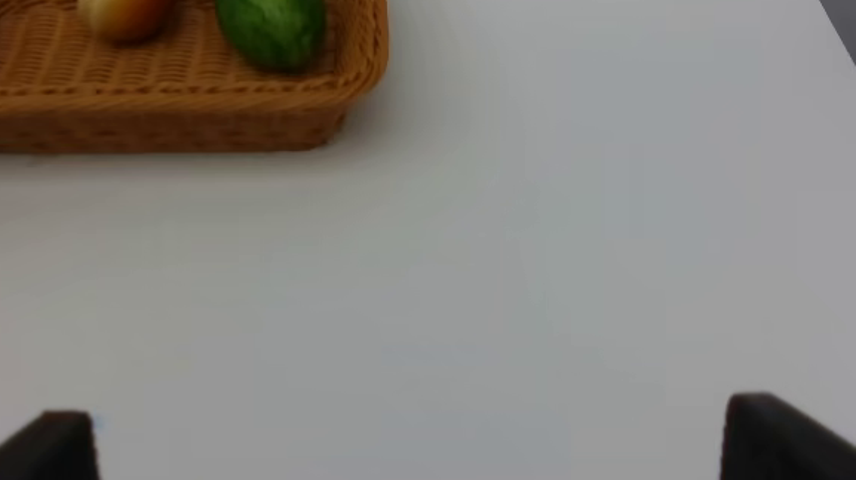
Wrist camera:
Which way should I jog the tool to line it up with the tan basket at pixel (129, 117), left or right?
left
Is the tan basket beyond where the jaws end up after a 100 cm advance along their pointing direction? Reply YES or NO.
NO
